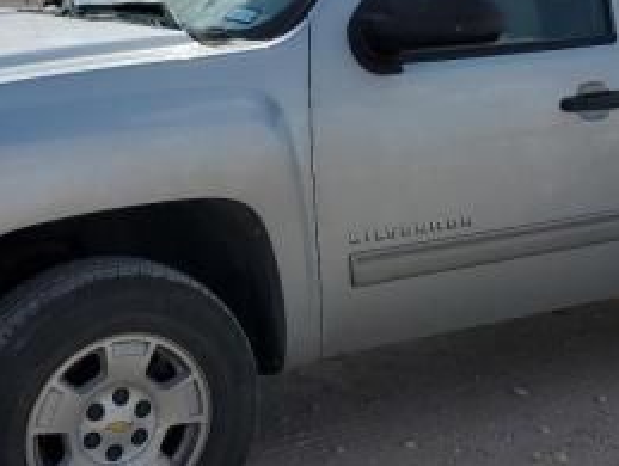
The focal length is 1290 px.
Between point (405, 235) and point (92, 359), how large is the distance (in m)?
1.02

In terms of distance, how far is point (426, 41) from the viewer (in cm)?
364

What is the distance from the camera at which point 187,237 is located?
3.83 m

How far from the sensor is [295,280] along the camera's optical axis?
3.76m

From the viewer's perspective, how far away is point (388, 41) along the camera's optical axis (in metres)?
3.69

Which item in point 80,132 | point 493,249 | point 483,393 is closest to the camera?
point 80,132

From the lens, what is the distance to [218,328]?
3.58 metres

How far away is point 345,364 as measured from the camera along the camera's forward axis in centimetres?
523

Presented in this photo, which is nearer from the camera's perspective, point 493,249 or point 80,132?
point 80,132

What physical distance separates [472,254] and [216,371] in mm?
951

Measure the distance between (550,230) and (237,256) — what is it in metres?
1.07

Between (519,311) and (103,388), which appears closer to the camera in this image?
(103,388)

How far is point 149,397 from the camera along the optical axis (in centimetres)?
354

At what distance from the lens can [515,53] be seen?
4070mm

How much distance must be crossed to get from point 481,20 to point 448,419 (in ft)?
5.37

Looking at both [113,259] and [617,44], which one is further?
[617,44]

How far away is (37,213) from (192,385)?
26.6 inches

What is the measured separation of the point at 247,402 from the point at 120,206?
685 mm

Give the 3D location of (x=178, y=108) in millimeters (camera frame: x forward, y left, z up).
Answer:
(3458, 351, 333)

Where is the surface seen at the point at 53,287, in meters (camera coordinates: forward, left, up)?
(3.36, 0.66, -0.14)

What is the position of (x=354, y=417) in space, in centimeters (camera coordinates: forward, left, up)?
(469, -17, -66)

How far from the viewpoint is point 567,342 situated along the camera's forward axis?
5.46m

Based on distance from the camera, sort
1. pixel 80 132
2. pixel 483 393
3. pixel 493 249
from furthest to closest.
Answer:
pixel 483 393 → pixel 493 249 → pixel 80 132
